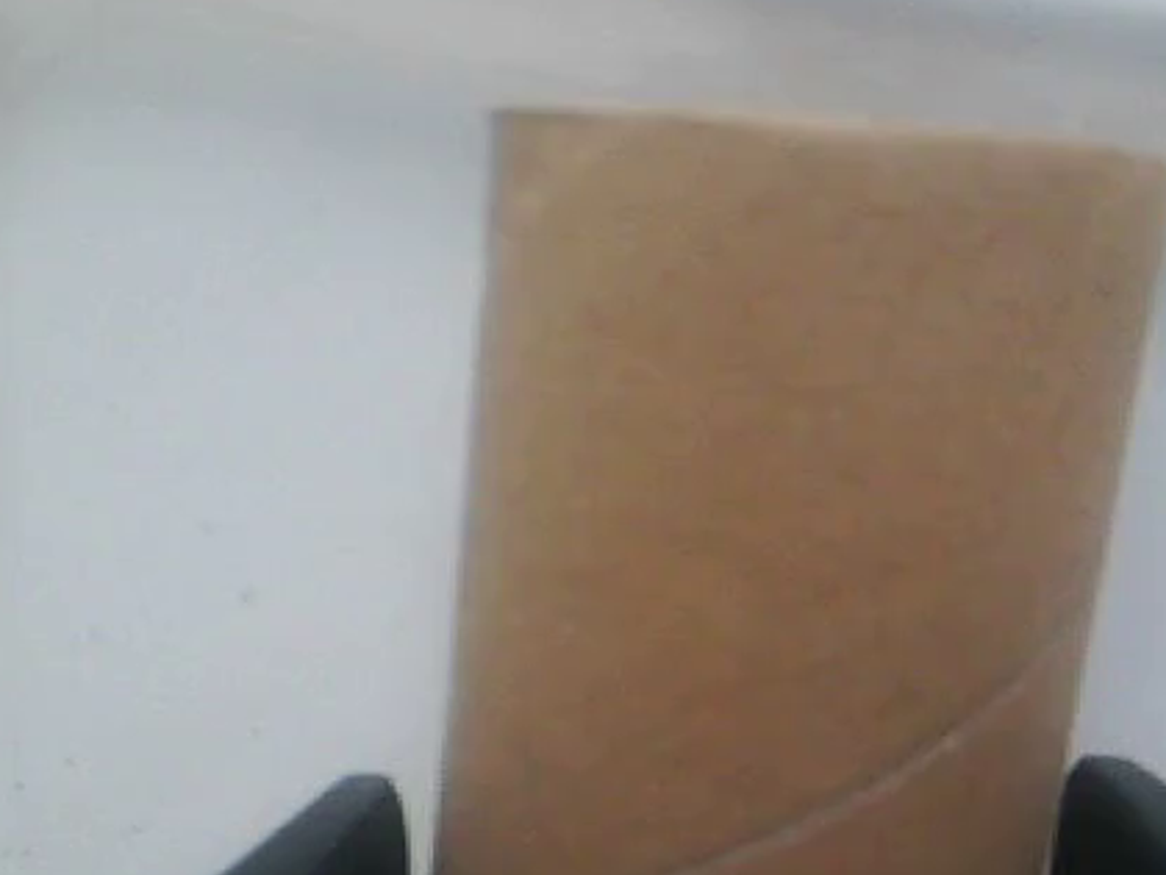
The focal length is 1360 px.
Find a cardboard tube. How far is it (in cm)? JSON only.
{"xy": [812, 373], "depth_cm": 8.7}
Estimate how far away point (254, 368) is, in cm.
13.6
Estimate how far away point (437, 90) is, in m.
0.127
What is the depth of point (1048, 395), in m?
0.092
